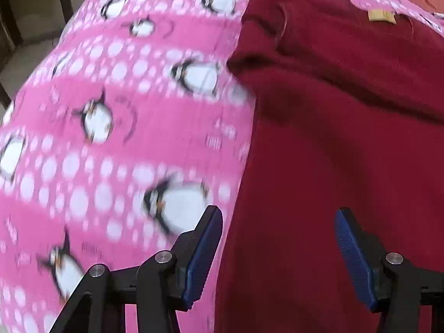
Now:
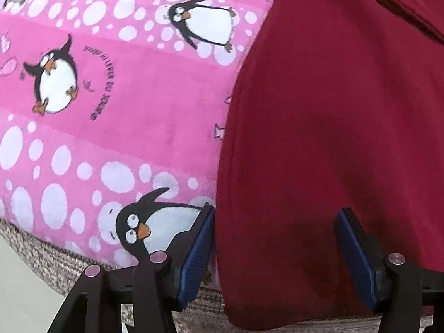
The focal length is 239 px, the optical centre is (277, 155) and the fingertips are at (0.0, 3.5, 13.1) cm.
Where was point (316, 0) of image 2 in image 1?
[293, 141]
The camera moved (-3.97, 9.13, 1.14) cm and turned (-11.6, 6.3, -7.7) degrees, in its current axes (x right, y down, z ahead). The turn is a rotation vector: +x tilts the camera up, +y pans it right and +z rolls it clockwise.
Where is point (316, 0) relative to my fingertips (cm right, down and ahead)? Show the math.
Match in image 1: (293, 141)
Lens distortion: too large to triangulate
Depth ≈ 18.0 cm
Right of the camera ≈ 3.5 cm
Down from the camera ≈ -13.9 cm
Offset = (right, down, depth) - fingertips = (3.5, -13.9, 18.0) - (0.0, 3.5, 13.1) = (3.5, -17.4, 4.9) cm
Would closing now pinch that exact spot? no
